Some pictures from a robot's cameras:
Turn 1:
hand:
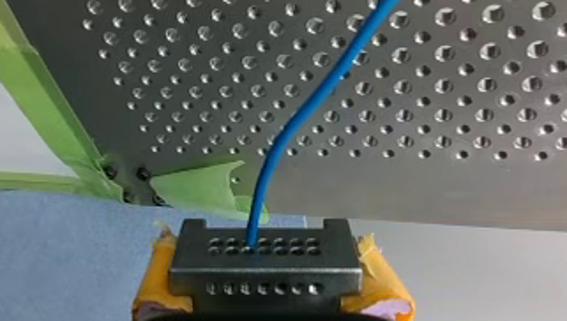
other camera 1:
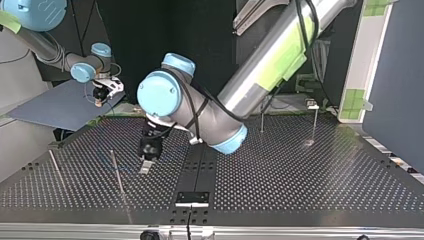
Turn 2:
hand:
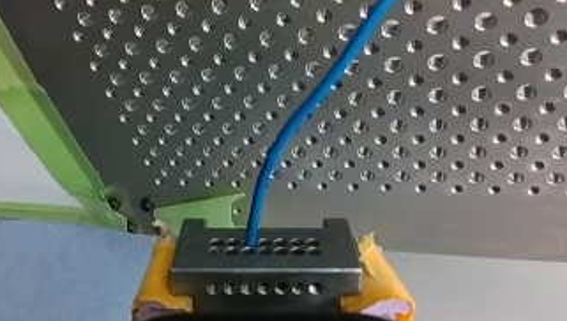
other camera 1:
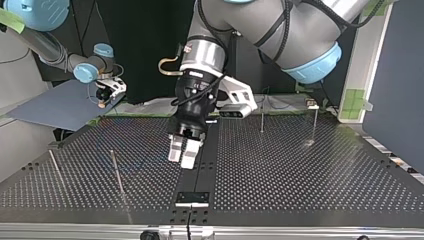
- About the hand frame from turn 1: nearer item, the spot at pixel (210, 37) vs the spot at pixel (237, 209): the spot at pixel (210, 37)
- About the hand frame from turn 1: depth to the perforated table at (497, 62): 26cm
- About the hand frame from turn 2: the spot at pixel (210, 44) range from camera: 28cm
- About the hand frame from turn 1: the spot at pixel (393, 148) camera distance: 32cm
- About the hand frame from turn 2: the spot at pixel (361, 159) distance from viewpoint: 32cm
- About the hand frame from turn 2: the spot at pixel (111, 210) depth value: 42cm
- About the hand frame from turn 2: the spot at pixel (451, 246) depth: 36cm
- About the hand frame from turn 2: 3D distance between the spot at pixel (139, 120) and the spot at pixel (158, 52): 6cm
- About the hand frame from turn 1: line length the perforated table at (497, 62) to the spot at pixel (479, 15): 3cm
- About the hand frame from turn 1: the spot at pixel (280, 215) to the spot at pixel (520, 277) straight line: 20cm
